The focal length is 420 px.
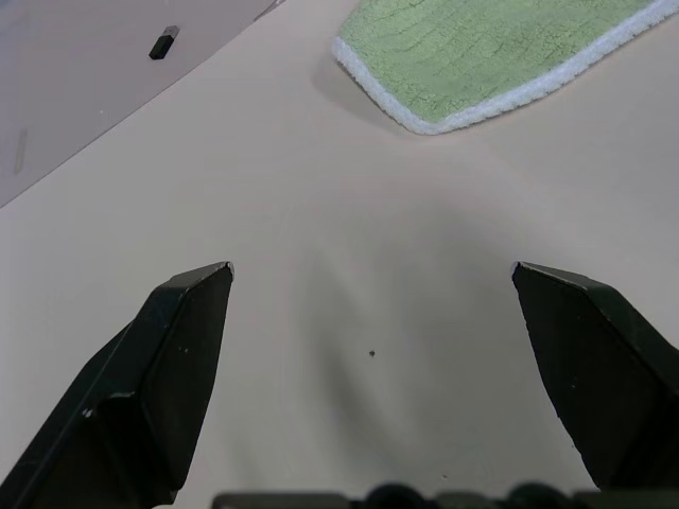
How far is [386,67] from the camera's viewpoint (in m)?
0.232

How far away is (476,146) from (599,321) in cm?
14.2

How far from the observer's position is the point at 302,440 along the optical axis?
0.167 metres

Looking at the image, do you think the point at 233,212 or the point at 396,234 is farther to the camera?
the point at 233,212

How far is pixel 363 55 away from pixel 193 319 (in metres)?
0.208

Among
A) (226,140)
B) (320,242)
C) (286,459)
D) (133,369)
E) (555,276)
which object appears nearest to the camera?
(133,369)

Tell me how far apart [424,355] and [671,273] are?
0.092 metres

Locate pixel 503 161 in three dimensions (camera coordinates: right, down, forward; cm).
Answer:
(7.4, -4.3, 18.8)

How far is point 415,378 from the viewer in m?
0.161

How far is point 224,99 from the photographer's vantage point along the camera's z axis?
0.938 ft

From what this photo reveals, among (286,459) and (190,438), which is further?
(286,459)

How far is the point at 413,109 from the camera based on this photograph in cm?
21.6

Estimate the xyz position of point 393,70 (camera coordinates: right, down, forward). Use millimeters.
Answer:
(30, -103, 230)

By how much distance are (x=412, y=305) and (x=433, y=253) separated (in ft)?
0.081

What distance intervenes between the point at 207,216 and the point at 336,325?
0.109 meters

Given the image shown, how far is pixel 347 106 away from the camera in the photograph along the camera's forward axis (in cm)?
23.9

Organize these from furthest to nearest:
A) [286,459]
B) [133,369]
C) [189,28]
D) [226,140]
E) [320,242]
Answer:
[189,28]
[226,140]
[320,242]
[286,459]
[133,369]

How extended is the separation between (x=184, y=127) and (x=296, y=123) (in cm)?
9.3

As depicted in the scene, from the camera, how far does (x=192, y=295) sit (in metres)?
0.077

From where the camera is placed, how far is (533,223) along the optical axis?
17.0 cm

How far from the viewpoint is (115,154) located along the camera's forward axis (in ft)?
1.015

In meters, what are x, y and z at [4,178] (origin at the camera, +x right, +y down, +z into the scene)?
(-0.294, -0.068, 0.362)
